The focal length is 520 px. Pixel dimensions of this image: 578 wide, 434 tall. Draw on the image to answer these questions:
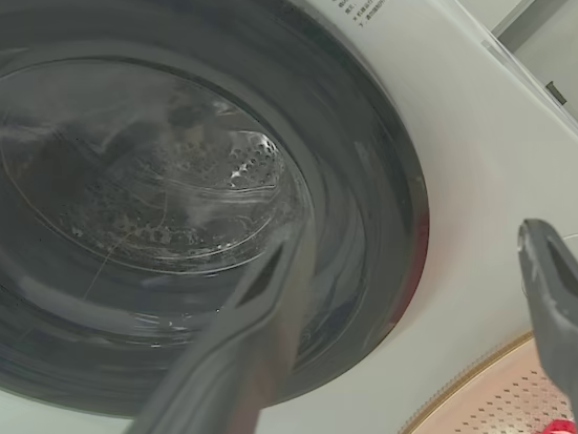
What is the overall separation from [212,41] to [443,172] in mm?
218

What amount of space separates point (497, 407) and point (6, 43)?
1.714 feet

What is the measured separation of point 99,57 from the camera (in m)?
0.42

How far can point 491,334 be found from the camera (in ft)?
1.92

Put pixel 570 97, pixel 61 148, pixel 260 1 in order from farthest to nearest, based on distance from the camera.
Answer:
pixel 570 97 > pixel 61 148 > pixel 260 1

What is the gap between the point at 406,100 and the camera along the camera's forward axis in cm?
42.8

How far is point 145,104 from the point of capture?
476 millimetres

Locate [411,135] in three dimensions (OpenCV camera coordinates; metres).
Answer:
(0.104, -0.072, 0.444)

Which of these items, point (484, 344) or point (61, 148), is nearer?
point (61, 148)

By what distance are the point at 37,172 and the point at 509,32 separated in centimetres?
87.9

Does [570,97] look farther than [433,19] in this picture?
Yes

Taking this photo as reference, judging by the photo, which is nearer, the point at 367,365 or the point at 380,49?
the point at 380,49

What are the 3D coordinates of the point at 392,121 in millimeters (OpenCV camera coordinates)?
(82, -77, 415)

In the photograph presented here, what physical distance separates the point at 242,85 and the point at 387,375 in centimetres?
38.9

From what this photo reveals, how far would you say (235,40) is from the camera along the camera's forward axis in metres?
0.39

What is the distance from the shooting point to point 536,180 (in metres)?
0.46

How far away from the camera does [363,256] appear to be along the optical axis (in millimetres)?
489

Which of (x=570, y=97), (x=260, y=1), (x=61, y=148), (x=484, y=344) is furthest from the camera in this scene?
(x=570, y=97)

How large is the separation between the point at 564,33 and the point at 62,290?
924mm

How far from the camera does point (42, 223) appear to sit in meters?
0.56

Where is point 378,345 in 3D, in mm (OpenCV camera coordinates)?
(92, 136, 544)

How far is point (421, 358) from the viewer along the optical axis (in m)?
0.61

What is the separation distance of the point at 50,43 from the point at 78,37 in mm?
20
